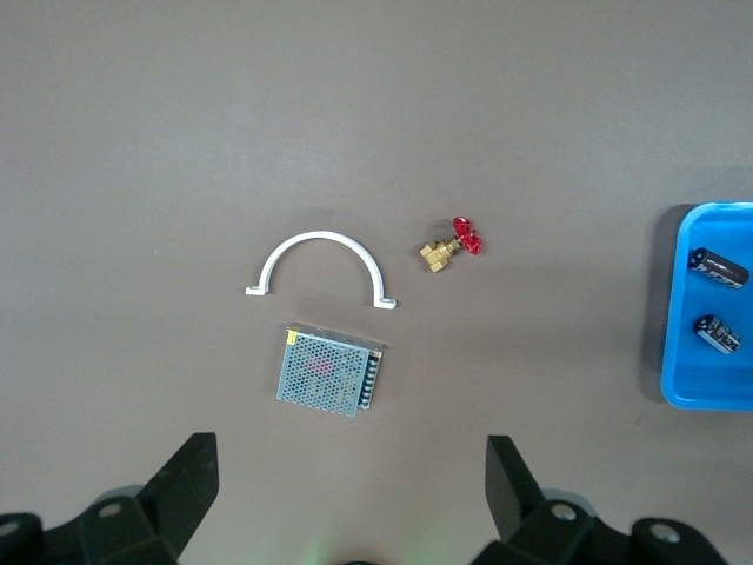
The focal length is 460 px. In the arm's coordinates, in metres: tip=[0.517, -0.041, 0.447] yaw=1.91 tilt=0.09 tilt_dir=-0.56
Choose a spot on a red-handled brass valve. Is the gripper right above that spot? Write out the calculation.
Red-handled brass valve: pixel (438, 252)
Going straight down, the gripper lands at: (396, 285)
Error right in the image ≈ 0.055 m
Error up in the image ≈ 0.045 m
Image right, in the arm's axes = (cos(yaw), sin(yaw)) = (cos(1.91), sin(1.91)) = (-0.333, 0.943)
Image up, in the arm's axes = (-sin(yaw), cos(yaw)) = (-0.943, -0.333)
Move = error right × image right + error up × image up = 0.055 × (-0.333, 0.943) + 0.045 × (-0.943, -0.333) = (-0.061, 0.037) m
Target = tip + move = (0.517, -0.041) + (-0.061, 0.037) = (0.456, -0.004) m
Distance to move = √((-0.061)² + 0.037²) = 0.071 m
Lined up (within 0.02 m)? 0.071 ≥ 0.02, so no
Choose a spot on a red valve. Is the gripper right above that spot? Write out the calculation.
Red valve: pixel (472, 241)
Going straight down, the gripper lands at: (396, 285)
Error right in the image ≈ 0.096 m
Error up in the image ≈ 0.058 m
Image right, in the arm's axes = (cos(yaw), sin(yaw)) = (cos(1.91), sin(1.91)) = (-0.333, 0.943)
Image up, in the arm's axes = (-sin(yaw), cos(yaw)) = (-0.943, -0.333)
Move = error right × image right + error up × image up = 0.096 × (-0.333, 0.943) + 0.058 × (-0.943, -0.333) = (-0.087, 0.071) m
Target = tip + move = (0.517, -0.041) + (-0.087, 0.071) = (0.430, 0.030) m
Distance to move = √((-0.087)² + 0.071²) = 0.112 m
Lined up (within 0.02 m)? 0.112 ≥ 0.02, so no
